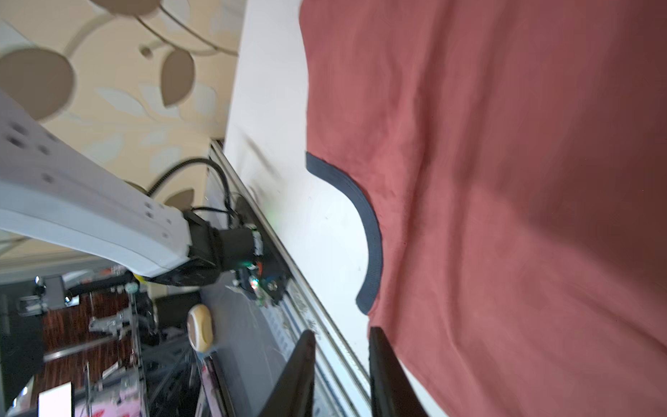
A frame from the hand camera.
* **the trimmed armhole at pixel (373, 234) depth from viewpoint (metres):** 0.230
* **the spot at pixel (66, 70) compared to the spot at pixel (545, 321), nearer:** spot at pixel (545, 321)
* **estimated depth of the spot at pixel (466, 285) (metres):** 0.171
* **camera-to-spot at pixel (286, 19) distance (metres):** 0.338
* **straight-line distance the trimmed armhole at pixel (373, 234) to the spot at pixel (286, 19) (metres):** 0.312
